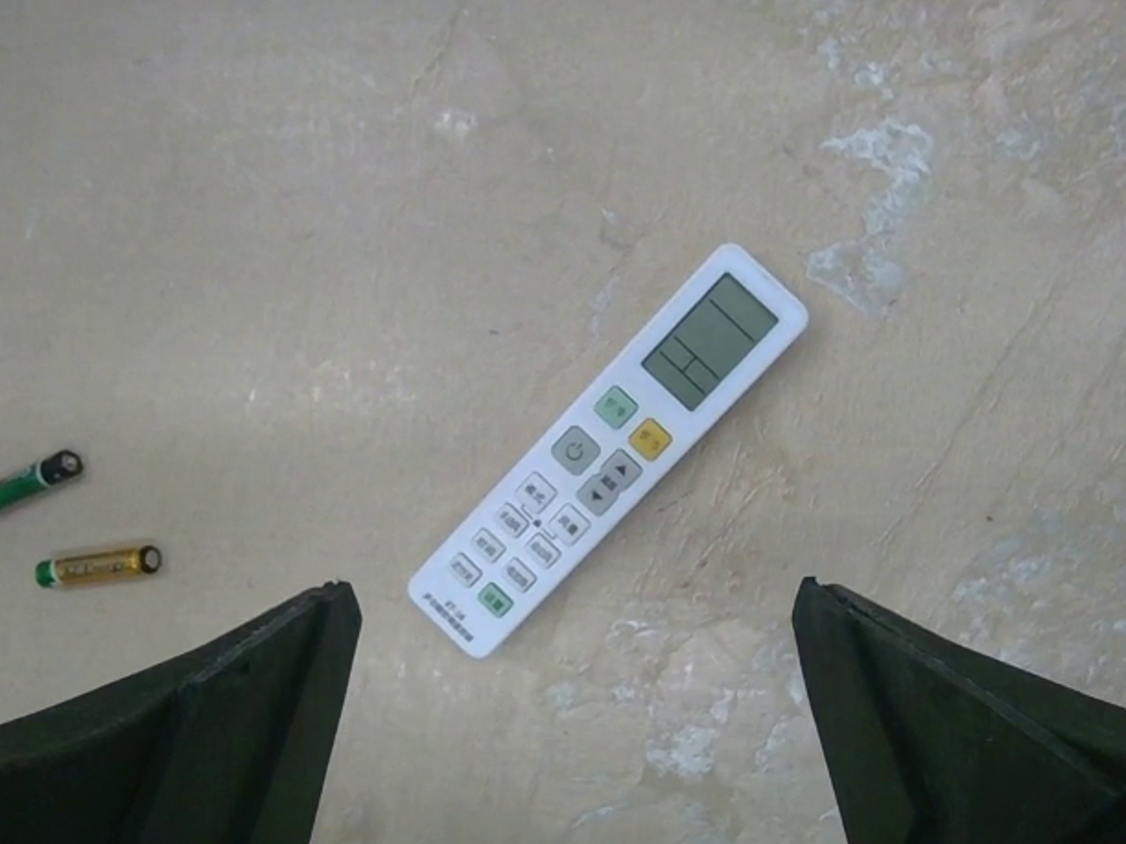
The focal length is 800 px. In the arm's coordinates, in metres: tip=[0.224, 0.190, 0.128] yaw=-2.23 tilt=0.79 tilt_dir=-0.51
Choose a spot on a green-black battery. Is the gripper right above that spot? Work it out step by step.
Green-black battery: at (58, 468)
Where the gripper would land: (633, 520)
Error right in the picture ≈ -0.200 m
Error up in the picture ≈ 0.016 m
Picture right, in the arm's axes = (cos(yaw), sin(yaw)) = (cos(-2.23), sin(-2.23)) = (-0.612, -0.790)
Picture up, in the arm's axes = (-sin(yaw), cos(yaw)) = (0.790, -0.612)
Move = error right × picture right + error up × picture up = -0.200 × (-0.612, -0.790) + 0.016 × (0.790, -0.612) = (0.135, 0.148) m
Goal = tip + move = (0.224, 0.190) + (0.135, 0.148) = (0.359, 0.338) m
Length of the move = √(0.135² + 0.148²) = 0.200 m
Lined up (within 0.02 m)? 0.200 ≥ 0.02, so no
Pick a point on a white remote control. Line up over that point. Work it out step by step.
White remote control: at (730, 321)
Where the gripper would land: (633, 520)
Error right in the picture ≈ 0.031 m
Error up in the picture ≈ 0.062 m
Picture right, in the arm's axes = (cos(yaw), sin(yaw)) = (cos(-2.23), sin(-2.23)) = (-0.612, -0.790)
Picture up, in the arm's axes = (-sin(yaw), cos(yaw)) = (0.790, -0.612)
Move = error right × picture right + error up × picture up = 0.031 × (-0.612, -0.790) + 0.062 × (0.790, -0.612) = (0.030, -0.062) m
Goal = tip + move = (0.224, 0.190) + (0.030, -0.062) = (0.254, 0.128) m
Length of the move = √(0.030² + (-0.062)²) = 0.069 m
Lined up already (within 0.02 m)? 0.069 ≥ 0.02, so no
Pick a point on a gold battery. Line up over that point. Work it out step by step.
Gold battery: at (129, 562)
Where the gripper would land: (633, 520)
Error right in the picture ≈ -0.174 m
Error up in the picture ≈ -0.016 m
Picture right, in the arm's axes = (cos(yaw), sin(yaw)) = (cos(-2.23), sin(-2.23)) = (-0.612, -0.790)
Picture up, in the arm's axes = (-sin(yaw), cos(yaw)) = (0.790, -0.612)
Move = error right × picture right + error up × picture up = -0.174 × (-0.612, -0.790) + (-0.016) × (0.790, -0.612) = (0.094, 0.147) m
Goal = tip + move = (0.224, 0.190) + (0.094, 0.147) = (0.318, 0.337) m
Length of the move = √(0.094² + 0.147²) = 0.174 m
Lined up already (within 0.02 m)? 0.174 ≥ 0.02, so no
